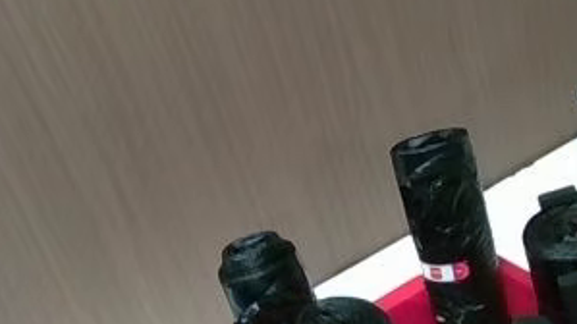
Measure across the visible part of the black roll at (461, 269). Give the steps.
True span ≈ 4.3 cm
Edge pixels: (425, 279), (496, 261)
Apparent span = √((496 − 425)² + (279 − 261)²) = 73 px
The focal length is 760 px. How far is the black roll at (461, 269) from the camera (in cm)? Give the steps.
Distance from the camera = focal length × true span / apparent span = 760 × 4.3 / 73 = 44.8 cm
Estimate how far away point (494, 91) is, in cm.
68.5
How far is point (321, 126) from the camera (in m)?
0.61
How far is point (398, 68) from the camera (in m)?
0.64
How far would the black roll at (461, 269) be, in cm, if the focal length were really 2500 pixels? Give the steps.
Distance from the camera = focal length × true span / apparent span = 2500 × 4.3 / 73 = 147.3 cm
